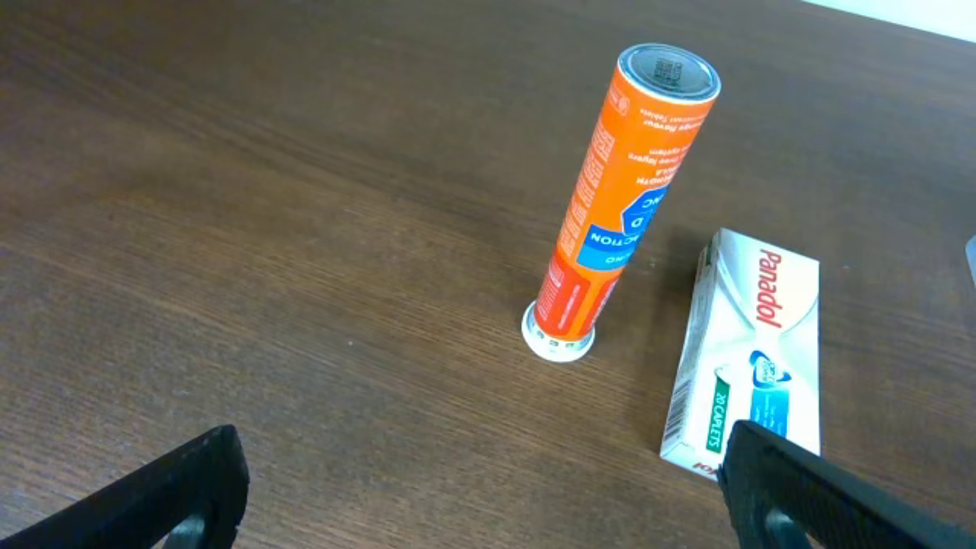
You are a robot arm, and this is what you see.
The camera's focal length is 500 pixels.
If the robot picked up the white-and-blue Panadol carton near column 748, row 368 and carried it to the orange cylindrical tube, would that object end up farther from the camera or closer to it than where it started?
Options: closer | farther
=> closer
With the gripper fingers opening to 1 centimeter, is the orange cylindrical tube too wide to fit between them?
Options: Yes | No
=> Yes
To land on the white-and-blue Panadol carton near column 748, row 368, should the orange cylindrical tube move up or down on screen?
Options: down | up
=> down
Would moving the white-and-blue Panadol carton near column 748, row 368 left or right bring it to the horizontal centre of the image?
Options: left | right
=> left
